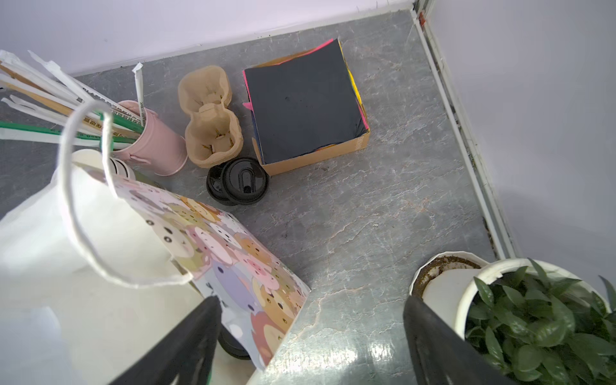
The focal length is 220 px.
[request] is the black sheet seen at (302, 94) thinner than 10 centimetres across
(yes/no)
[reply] No.
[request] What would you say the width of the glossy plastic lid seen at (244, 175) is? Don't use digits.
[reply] Eight centimetres.
